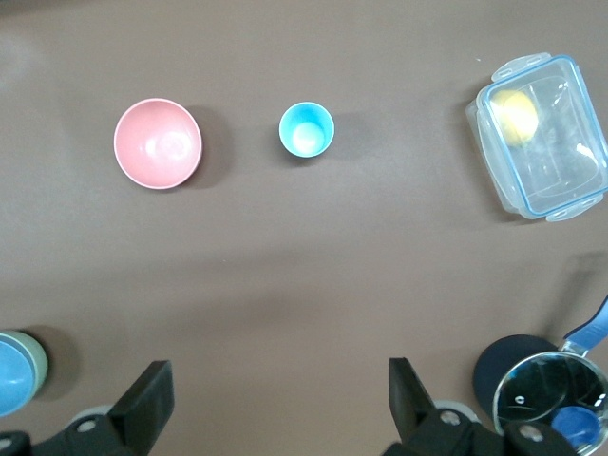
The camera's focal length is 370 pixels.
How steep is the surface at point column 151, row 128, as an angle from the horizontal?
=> about 25 degrees
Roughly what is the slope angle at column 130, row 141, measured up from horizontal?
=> about 35 degrees
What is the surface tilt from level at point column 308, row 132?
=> about 5 degrees
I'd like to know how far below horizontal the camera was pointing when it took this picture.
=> about 84 degrees
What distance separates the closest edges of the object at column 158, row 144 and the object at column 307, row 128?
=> about 126 millimetres
